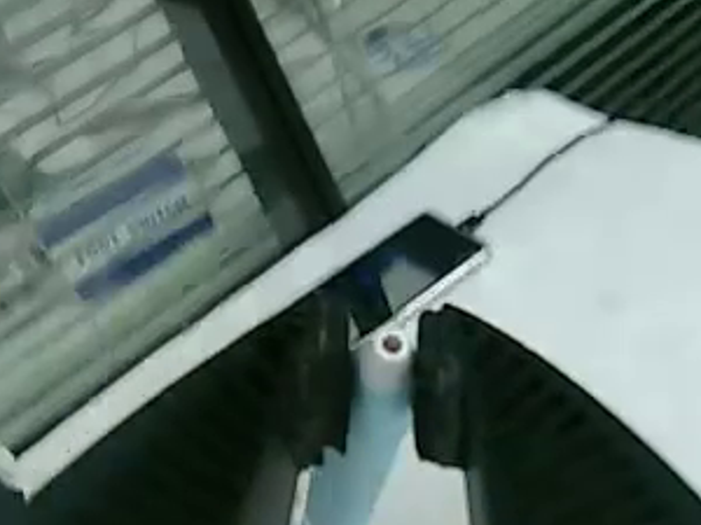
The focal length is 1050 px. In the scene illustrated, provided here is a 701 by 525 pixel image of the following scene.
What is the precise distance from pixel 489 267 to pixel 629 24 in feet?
1.295

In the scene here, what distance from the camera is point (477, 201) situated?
743mm

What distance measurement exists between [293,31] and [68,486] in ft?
2.322

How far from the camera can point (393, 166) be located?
2.813 ft

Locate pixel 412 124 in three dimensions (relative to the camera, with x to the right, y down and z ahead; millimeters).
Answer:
(51, -114, 861)

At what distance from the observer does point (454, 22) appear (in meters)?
0.855

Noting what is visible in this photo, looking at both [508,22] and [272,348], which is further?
[508,22]

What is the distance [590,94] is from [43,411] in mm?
537

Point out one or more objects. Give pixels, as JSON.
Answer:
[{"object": "grey-blue pen", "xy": [349, 465]}]

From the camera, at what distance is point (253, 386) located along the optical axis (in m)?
0.118

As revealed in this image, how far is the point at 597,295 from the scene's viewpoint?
617 millimetres

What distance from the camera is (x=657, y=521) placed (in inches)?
3.69

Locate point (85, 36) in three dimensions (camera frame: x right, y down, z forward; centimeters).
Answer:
(-18.1, -15.6, 72.8)

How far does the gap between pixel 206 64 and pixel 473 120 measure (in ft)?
0.715

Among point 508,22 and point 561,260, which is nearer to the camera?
point 561,260

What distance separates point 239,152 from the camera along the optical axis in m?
0.813

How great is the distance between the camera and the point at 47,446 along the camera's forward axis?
27.85 inches
